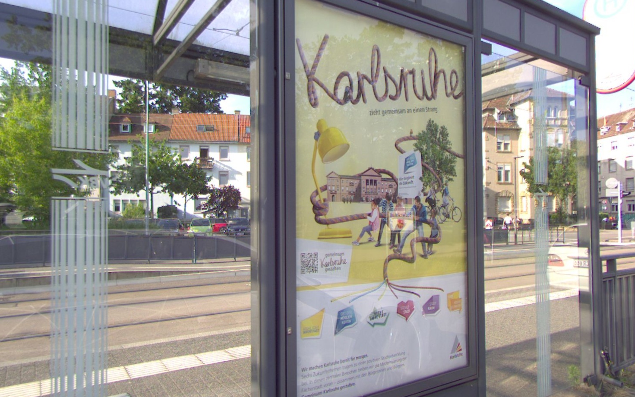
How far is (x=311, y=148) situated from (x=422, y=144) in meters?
0.82

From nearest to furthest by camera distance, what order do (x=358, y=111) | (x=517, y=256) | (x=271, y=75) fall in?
(x=271, y=75)
(x=358, y=111)
(x=517, y=256)

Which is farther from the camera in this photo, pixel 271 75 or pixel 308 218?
pixel 308 218

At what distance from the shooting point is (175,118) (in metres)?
51.4

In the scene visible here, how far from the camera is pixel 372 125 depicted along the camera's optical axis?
2.10 metres

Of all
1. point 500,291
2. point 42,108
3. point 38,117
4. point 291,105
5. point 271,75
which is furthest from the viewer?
point 500,291

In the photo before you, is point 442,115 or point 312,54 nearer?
point 312,54

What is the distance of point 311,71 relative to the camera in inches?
71.4

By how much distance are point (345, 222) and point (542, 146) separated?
1.80 meters

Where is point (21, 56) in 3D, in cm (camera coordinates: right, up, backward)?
(-91, 42, -124)

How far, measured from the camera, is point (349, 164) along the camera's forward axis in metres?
1.97

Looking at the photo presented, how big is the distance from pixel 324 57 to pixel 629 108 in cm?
9238

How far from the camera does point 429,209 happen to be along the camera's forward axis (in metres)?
2.31

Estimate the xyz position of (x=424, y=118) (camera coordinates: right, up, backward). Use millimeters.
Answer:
(557, 404, -2308)

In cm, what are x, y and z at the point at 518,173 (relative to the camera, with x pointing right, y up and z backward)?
(2554, 308, -5681)

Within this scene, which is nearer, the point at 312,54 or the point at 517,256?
the point at 312,54

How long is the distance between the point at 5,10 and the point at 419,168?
1.85 metres

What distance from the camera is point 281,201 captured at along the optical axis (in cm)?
163

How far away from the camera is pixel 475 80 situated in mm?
2462

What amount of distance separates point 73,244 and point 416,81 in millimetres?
11964

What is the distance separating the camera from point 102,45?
1.38 meters

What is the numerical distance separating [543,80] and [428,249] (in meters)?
1.40

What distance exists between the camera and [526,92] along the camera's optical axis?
9.43 feet
